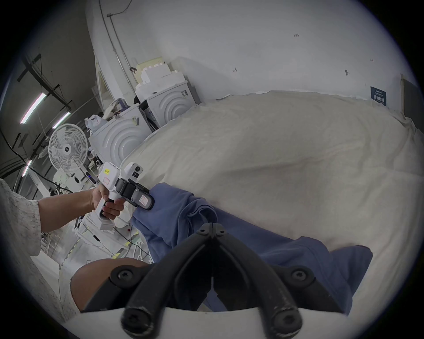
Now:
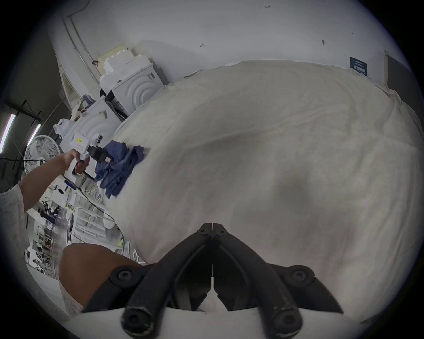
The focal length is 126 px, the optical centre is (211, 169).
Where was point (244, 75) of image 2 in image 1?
[273, 107]
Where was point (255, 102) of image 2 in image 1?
[281, 137]
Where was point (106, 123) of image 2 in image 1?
[137, 129]
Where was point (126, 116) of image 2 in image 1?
[156, 127]
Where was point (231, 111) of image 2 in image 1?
[259, 142]
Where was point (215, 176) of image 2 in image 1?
[240, 199]
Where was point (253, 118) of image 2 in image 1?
[278, 152]
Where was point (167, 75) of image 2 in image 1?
[199, 94]
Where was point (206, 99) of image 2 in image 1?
[237, 127]
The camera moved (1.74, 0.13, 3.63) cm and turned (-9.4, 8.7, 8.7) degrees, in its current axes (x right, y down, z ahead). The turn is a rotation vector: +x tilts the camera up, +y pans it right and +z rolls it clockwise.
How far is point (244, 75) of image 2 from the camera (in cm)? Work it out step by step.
Match in image 1: (273, 107)
Lens distortion: too large to triangulate
Depth by eye ≈ 43.0 cm
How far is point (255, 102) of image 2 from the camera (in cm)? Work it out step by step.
Match in image 1: (281, 137)
Lens distortion: too large to triangulate
Depth by eye ≈ 27.5 cm
